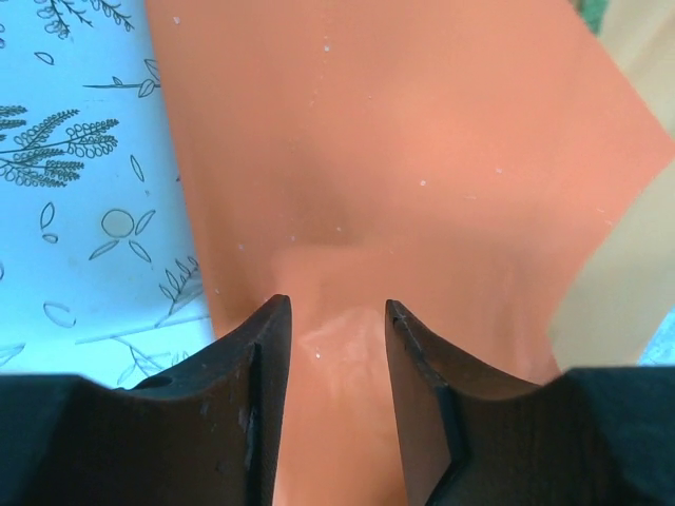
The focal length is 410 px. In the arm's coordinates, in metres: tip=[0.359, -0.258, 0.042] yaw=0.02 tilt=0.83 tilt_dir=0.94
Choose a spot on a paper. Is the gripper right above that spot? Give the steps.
Paper: at (401, 158)
Going straight down, the gripper lands at: (297, 284)
Error right in the picture ≈ 0.048 m
Error up in the picture ≈ 0.051 m
Picture right, in the arm's axes = (cos(yaw), sin(yaw)) = (cos(0.02), sin(0.02)) = (1.000, 0.020)
Picture up, in the arm's axes = (-sin(yaw), cos(yaw)) = (-0.020, 1.000)
Move = error right · picture right + error up · picture up = 0.048 · (1.000, 0.020) + 0.051 · (-0.020, 1.000) = (0.047, 0.052) m
Target = tip + move = (0.359, -0.258) + (0.047, 0.052) = (0.406, -0.206) m
Distance to move = √(0.047² + 0.052²) = 0.070 m
Lined up (within 0.02 m)? 0.070 ≥ 0.02, so no
